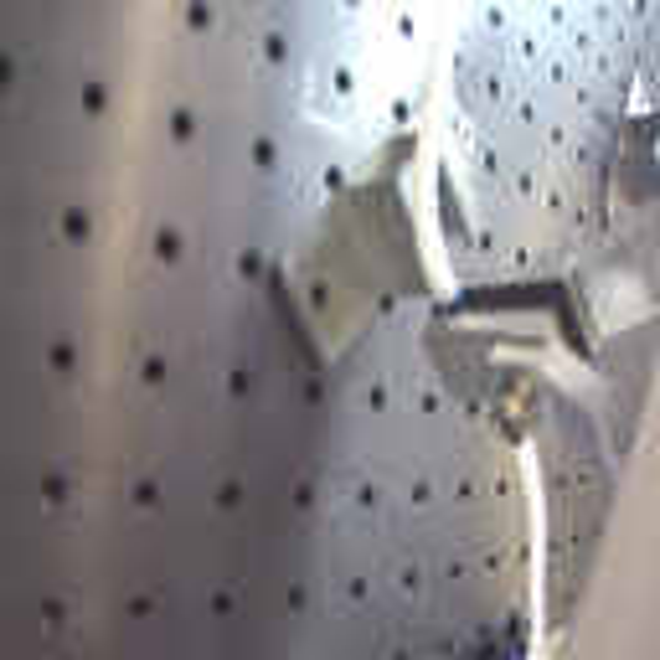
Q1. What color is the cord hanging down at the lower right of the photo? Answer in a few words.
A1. It is white.

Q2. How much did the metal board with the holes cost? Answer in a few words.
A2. Can't tell from the photo.

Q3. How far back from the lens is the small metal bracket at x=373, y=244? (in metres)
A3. 0.162 meters

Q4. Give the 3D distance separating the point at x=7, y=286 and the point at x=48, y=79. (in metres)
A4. 0.038 meters

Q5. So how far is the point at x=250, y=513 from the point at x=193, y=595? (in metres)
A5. 0.024 meters

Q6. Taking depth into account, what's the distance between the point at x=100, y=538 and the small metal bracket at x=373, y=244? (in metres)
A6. 0.099 meters

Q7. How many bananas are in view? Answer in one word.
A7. Zero

